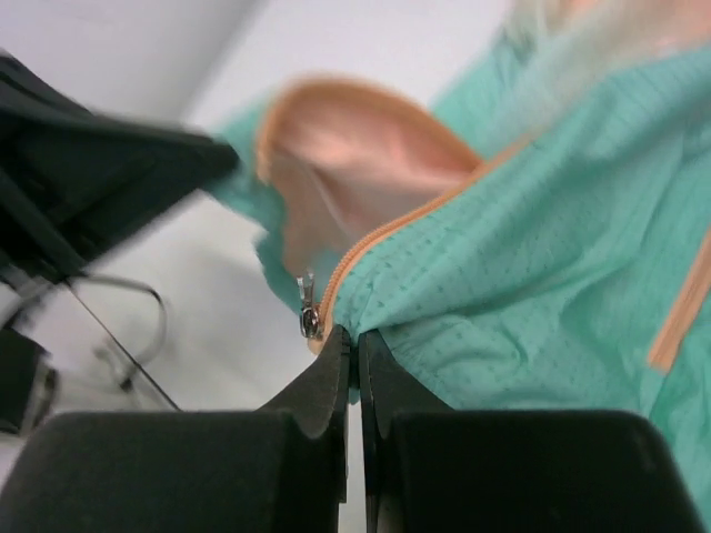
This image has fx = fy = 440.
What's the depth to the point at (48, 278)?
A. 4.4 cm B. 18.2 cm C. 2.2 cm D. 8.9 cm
B. 18.2 cm
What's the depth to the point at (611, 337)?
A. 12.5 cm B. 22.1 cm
B. 22.1 cm
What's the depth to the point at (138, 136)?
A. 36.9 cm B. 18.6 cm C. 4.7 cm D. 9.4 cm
B. 18.6 cm
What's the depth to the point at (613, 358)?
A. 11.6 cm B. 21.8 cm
B. 21.8 cm
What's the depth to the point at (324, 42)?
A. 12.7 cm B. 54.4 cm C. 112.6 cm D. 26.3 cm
B. 54.4 cm
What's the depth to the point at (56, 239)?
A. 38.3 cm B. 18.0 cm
B. 18.0 cm
